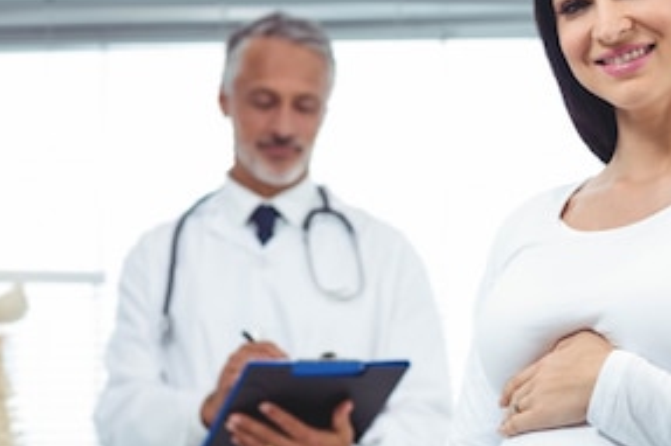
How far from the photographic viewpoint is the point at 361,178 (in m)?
3.84

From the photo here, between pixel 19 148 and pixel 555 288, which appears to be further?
pixel 19 148

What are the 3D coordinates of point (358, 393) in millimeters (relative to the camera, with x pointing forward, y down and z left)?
(2520, 258, -35)

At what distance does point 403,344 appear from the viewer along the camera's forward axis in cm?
279

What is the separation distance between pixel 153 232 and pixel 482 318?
143cm

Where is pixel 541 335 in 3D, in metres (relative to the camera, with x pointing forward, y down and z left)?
(1.43, 0.10, -0.18)

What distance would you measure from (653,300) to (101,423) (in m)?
1.53

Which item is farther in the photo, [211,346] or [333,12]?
[333,12]

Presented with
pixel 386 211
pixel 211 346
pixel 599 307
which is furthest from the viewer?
pixel 386 211

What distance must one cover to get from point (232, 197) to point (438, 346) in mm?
441

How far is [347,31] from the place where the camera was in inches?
153

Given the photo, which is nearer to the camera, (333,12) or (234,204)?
(234,204)

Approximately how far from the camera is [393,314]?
9.25ft

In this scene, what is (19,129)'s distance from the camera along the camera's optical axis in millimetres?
3954

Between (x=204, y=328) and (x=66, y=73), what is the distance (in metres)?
1.37

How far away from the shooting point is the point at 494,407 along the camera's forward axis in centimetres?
155

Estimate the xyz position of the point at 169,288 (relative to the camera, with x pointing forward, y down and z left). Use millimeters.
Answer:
(2787, 109, 275)

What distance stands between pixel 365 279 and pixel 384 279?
0.03 meters

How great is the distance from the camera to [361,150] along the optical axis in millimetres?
3850

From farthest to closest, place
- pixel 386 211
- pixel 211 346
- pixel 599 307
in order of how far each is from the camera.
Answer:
pixel 386 211
pixel 211 346
pixel 599 307

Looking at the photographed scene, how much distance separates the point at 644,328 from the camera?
135cm

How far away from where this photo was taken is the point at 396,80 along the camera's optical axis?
3875 mm

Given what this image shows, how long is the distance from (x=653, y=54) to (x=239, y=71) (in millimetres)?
1534
